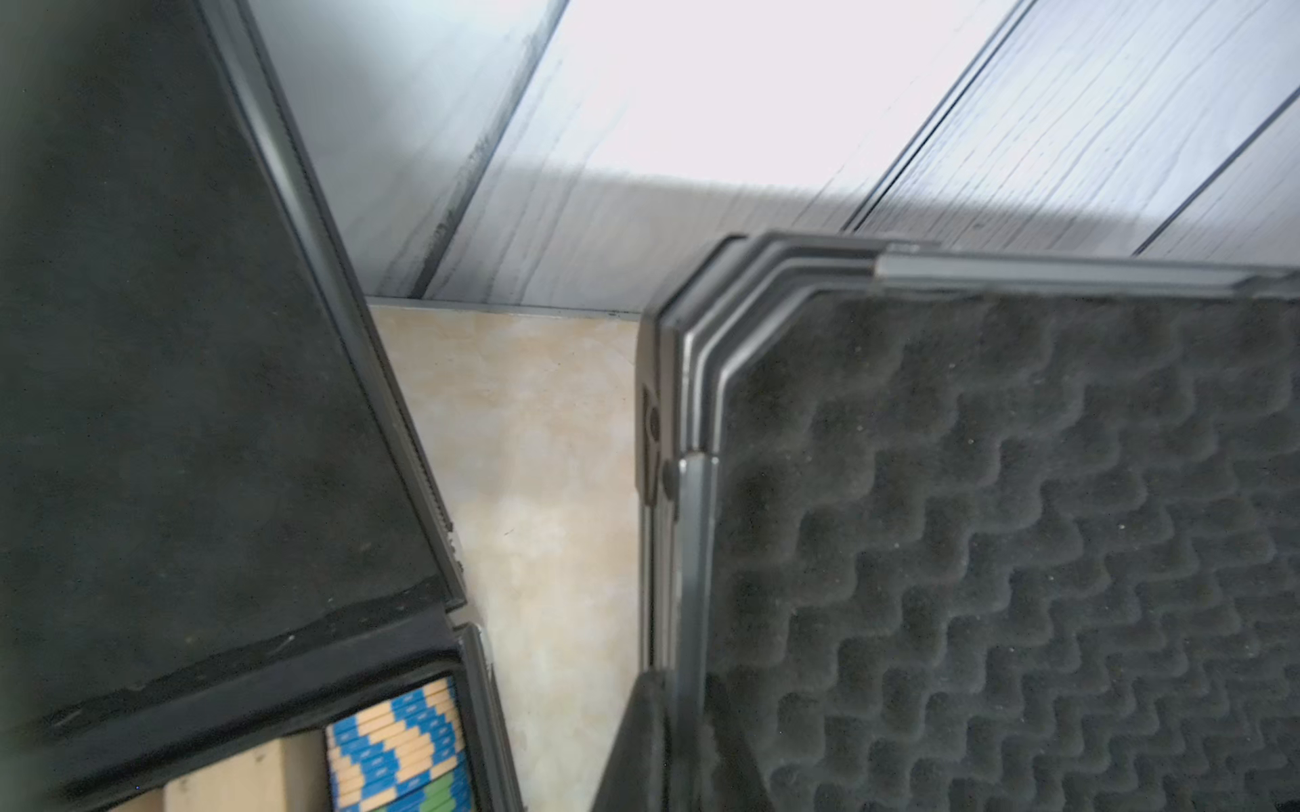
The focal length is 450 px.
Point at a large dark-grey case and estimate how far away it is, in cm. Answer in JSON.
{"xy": [232, 596], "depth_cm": 14.6}
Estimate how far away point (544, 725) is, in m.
0.19
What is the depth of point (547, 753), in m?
0.19
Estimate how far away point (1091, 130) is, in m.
0.22
